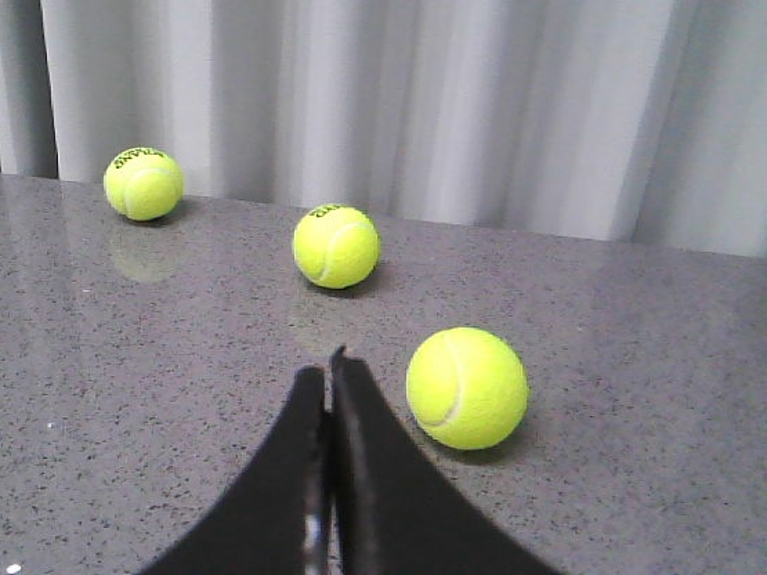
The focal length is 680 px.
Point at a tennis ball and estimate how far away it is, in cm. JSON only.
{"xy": [467, 380], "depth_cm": 35.5}
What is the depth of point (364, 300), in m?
0.521
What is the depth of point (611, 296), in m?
0.553
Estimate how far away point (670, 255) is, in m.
0.634
